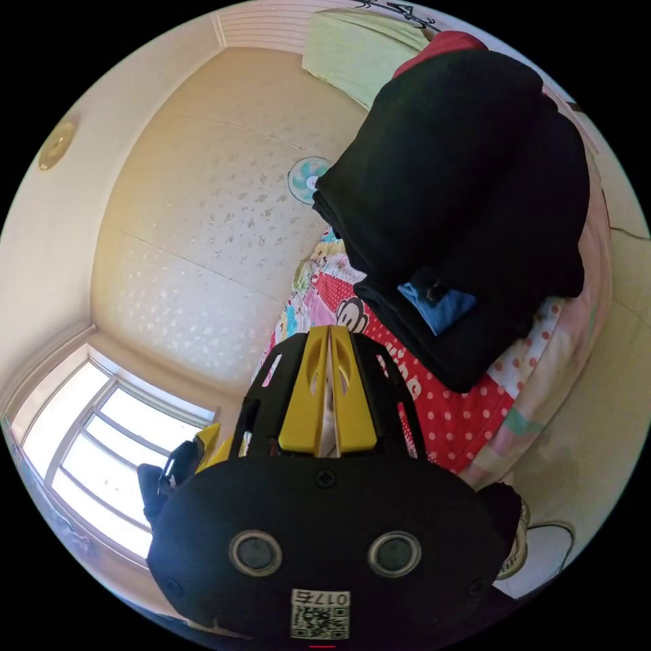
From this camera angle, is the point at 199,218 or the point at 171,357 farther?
the point at 171,357

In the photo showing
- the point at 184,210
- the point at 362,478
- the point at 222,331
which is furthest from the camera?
the point at 222,331

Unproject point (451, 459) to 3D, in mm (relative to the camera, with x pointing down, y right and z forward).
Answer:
(152, 148, 167)

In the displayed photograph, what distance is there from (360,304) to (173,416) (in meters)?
2.570

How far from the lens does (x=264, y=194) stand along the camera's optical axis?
52.37 inches

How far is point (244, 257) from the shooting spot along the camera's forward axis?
1.553 meters

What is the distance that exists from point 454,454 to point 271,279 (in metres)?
1.773

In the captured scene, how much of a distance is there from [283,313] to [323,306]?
1027 mm

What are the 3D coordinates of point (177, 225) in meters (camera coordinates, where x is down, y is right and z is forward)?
(-0.972, -1.378, 1.272)

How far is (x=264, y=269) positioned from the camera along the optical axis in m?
1.637

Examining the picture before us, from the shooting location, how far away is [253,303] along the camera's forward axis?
1.766 m

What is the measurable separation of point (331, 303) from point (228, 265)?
1326 millimetres

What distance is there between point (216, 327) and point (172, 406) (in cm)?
123.6

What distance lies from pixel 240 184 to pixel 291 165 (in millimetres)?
466

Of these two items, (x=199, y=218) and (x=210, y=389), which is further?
(x=210, y=389)

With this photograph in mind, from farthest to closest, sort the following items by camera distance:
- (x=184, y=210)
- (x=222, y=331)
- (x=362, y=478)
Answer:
(x=222, y=331) → (x=184, y=210) → (x=362, y=478)

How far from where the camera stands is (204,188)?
1188mm

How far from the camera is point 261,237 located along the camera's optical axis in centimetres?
149.8

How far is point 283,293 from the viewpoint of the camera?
1.765 m

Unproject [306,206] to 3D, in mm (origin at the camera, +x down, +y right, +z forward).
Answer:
(-1070, -179, 1434)

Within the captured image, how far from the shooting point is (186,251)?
1.406m

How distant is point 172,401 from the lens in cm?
178.0
